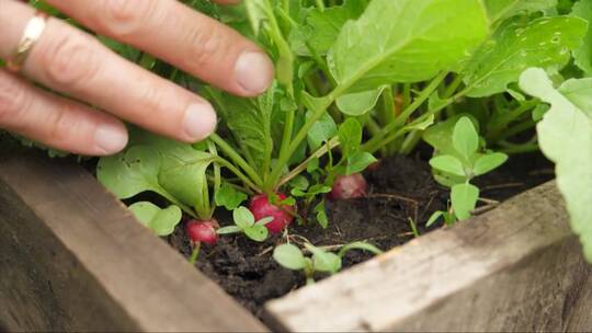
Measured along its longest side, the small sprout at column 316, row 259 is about 4.2 centimeters.
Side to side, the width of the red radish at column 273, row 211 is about 2.0 centimeters.
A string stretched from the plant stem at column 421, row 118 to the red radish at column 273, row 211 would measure 7.9 centimeters.
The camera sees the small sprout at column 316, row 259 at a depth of 53.9 centimeters.
